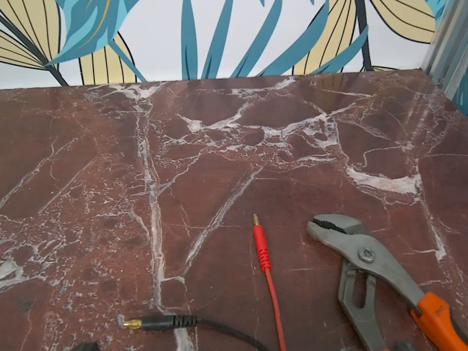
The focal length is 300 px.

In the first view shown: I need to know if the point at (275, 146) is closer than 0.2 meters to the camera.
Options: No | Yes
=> No
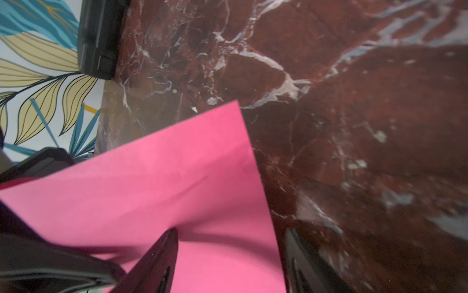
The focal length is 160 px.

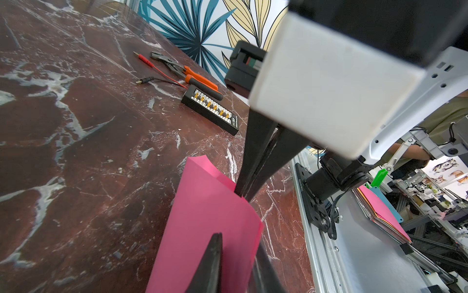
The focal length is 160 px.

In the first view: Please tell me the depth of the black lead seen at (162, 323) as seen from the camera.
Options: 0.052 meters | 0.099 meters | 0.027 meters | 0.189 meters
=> 0.189 meters
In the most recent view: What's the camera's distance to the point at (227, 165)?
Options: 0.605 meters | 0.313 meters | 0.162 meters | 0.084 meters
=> 0.313 meters
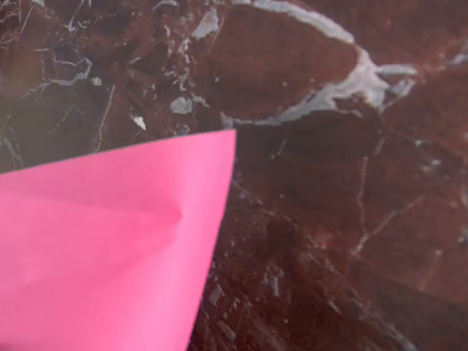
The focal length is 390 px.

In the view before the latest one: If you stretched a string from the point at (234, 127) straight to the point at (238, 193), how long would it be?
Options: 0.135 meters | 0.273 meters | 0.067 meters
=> 0.273 meters
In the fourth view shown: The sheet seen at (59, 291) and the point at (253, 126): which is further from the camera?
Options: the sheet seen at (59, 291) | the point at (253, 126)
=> the point at (253, 126)
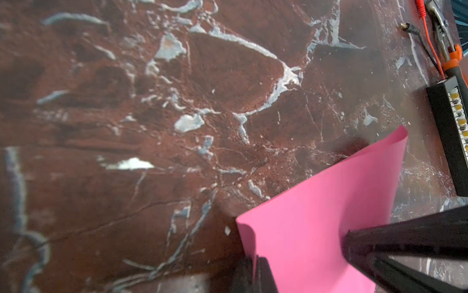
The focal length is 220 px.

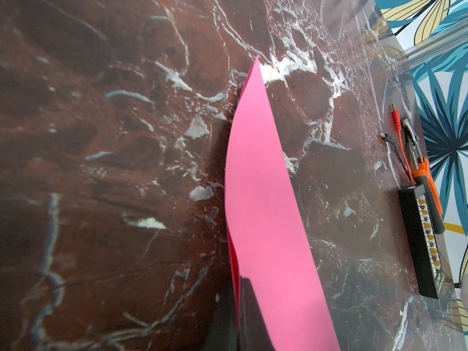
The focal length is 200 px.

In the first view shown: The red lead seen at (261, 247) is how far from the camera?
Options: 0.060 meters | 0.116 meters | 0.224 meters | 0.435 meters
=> 0.224 meters
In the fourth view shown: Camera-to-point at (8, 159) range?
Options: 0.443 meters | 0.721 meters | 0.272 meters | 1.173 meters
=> 0.272 meters
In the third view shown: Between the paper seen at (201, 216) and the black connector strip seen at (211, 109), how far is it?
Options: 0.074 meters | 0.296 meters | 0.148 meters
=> 0.296 meters
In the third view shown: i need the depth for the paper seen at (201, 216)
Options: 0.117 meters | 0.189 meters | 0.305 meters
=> 0.117 meters
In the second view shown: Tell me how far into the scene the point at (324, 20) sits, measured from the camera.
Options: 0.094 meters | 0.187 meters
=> 0.094 meters
